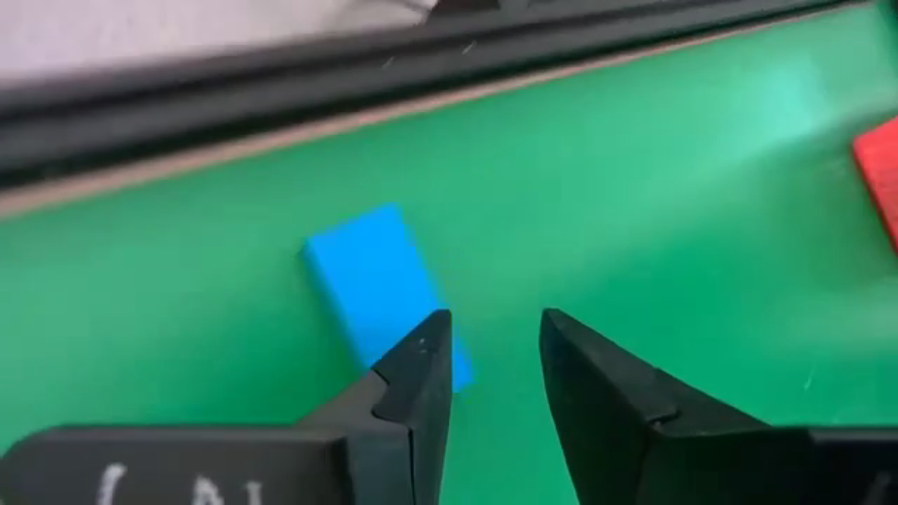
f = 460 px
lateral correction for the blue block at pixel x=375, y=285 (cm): left 3.2
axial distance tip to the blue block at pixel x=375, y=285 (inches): 0.9
